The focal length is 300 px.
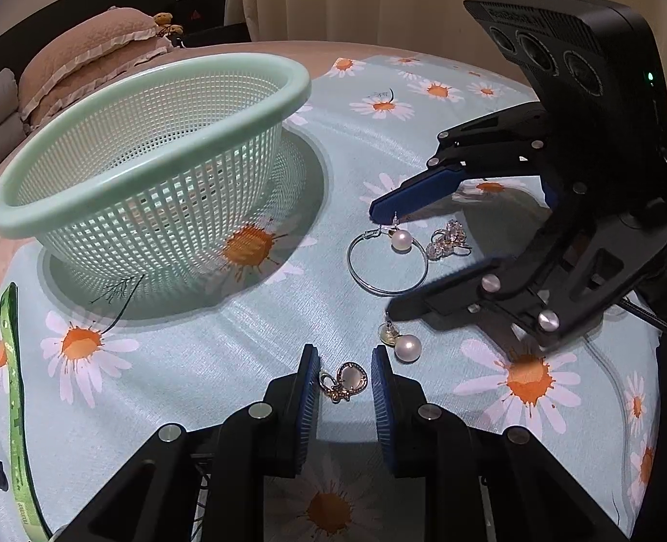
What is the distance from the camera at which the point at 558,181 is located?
0.10m

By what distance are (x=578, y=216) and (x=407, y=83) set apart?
314mm

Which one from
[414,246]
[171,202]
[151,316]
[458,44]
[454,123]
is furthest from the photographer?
[458,44]

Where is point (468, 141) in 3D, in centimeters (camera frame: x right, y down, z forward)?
(7.9, -7.8, 15.4)

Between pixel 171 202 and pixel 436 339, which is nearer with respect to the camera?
pixel 171 202

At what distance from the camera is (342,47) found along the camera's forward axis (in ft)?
1.81

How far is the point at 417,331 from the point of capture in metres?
0.13

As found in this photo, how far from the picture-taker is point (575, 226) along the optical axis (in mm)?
87

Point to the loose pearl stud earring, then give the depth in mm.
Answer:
(404,345), 123 mm

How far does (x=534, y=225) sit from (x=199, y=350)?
0.21m

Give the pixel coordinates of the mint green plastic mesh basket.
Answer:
(150, 161)

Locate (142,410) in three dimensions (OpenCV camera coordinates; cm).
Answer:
(-7.8, 5.5, 9.4)

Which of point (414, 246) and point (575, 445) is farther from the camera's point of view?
point (414, 246)

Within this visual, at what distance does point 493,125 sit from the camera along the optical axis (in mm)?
142

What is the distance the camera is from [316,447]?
9.3cm

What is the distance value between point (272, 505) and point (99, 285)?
0.14 metres

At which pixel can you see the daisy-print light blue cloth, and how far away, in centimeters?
[247,335], 12.4 centimeters

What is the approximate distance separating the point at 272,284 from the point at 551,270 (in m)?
0.12

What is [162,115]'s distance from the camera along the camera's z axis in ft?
0.69

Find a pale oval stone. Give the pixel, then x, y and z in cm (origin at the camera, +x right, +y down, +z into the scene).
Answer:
[346, 382], at (0.5, 4.4, 11.2)

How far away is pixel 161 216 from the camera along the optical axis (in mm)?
104
